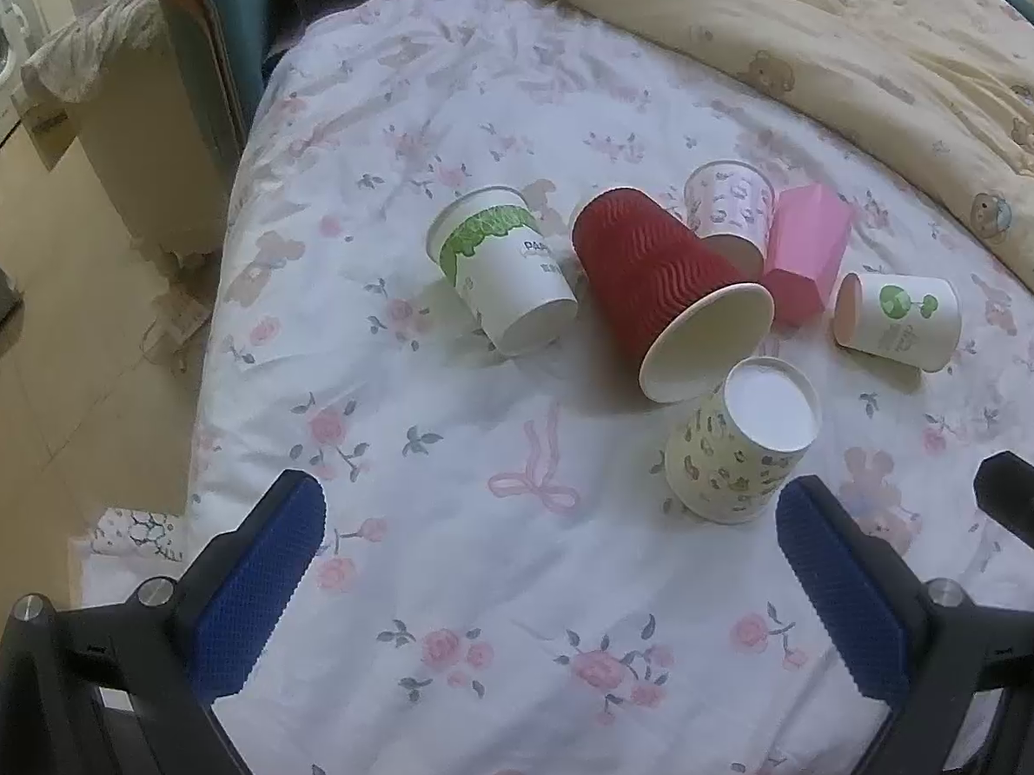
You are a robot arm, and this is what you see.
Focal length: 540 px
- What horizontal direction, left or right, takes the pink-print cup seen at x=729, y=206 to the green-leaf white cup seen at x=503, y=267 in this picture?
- Left.
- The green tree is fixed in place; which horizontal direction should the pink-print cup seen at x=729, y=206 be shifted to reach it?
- Right.
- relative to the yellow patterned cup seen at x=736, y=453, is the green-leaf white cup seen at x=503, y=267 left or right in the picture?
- Left.
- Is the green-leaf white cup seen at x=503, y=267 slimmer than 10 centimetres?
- Yes.
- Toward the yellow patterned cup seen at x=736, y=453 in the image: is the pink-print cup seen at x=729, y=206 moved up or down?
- Down.
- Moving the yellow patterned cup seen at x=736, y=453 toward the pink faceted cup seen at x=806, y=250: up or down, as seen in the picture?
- Up.
